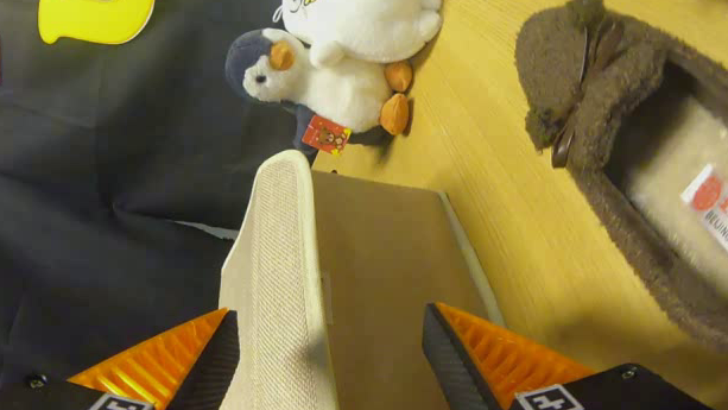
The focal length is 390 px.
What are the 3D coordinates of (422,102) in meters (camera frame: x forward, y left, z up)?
(0.438, -0.070, 0.135)

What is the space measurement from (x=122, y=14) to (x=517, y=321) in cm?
91.3

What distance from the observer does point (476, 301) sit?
273 millimetres

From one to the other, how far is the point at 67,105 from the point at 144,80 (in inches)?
10.10

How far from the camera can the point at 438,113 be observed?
1.315ft

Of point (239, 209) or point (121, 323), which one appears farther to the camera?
point (239, 209)

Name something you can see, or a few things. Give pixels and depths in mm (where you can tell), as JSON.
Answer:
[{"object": "pale wooden table", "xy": [519, 218], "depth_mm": 276}, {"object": "beige woven-textured storage box", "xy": [390, 310], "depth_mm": 229}, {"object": "brown fuzzy slipper", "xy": [673, 193]}]

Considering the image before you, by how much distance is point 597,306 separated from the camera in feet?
0.65

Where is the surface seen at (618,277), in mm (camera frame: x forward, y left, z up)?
(189, -147, -53)

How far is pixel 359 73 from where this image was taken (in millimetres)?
437

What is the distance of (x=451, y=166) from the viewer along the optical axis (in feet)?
1.21

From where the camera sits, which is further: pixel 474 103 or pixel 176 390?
pixel 474 103

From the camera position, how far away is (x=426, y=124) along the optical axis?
16.65 inches

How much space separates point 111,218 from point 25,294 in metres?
0.36

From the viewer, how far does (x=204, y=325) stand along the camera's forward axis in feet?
0.42

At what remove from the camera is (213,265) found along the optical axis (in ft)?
3.19

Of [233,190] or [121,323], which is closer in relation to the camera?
[121,323]

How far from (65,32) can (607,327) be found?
3.513 ft
